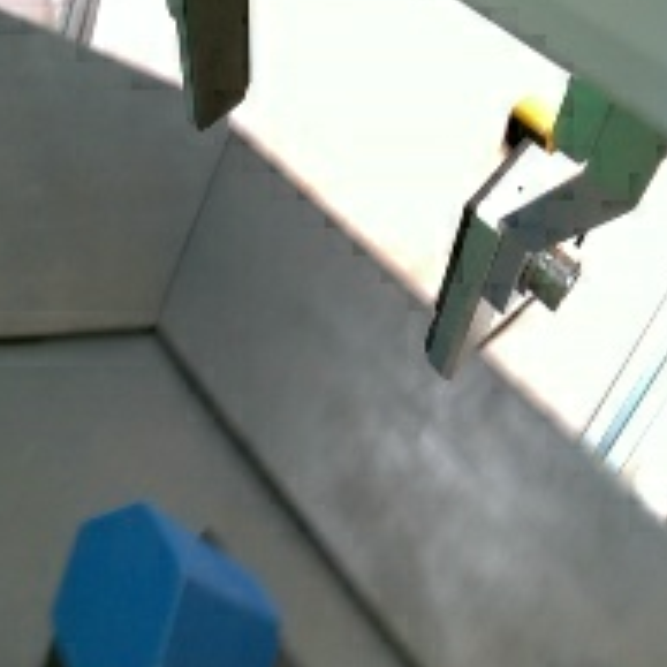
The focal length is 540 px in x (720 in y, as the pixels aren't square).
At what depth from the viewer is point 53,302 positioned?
0.441 metres

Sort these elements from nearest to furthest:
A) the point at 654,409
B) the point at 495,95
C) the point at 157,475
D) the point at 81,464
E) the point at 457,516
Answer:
the point at 81,464 → the point at 157,475 → the point at 457,516 → the point at 654,409 → the point at 495,95

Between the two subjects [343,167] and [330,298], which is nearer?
[330,298]

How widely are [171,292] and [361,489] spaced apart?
0.814 ft

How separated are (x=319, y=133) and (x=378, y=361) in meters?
0.272

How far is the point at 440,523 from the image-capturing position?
1.480ft

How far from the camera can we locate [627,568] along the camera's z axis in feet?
1.433

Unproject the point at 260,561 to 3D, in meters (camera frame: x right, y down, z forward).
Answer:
(-0.055, 0.129, 0.407)

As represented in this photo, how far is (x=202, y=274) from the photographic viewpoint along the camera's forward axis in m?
0.558

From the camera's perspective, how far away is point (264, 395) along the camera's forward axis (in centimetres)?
49.9

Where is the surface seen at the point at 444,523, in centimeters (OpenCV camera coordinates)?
(8.9, 11.6, 45.1)

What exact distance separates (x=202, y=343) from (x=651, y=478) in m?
0.423

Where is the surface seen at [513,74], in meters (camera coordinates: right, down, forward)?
(0.189, -0.206, 0.581)

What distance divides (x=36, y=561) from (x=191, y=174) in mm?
370

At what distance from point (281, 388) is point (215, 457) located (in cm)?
7.8

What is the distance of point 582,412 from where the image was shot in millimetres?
567

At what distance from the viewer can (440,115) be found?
614 millimetres

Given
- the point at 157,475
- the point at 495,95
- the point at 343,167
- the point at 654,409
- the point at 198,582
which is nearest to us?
the point at 198,582

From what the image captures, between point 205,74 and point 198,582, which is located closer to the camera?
point 205,74

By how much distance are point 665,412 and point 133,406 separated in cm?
46.7

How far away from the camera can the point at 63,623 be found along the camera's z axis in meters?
0.181

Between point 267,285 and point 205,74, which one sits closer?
point 205,74

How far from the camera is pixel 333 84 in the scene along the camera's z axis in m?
0.672
